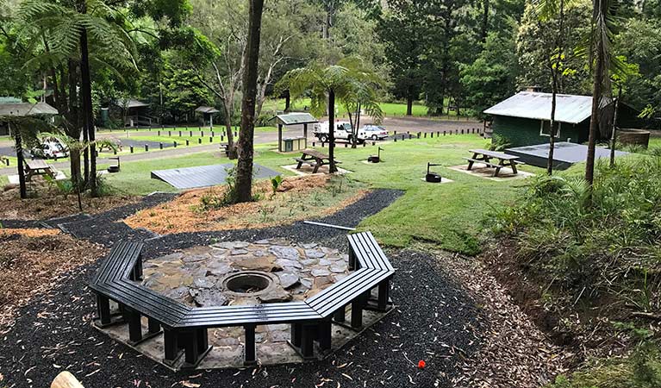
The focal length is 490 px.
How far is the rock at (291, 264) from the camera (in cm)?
634.8
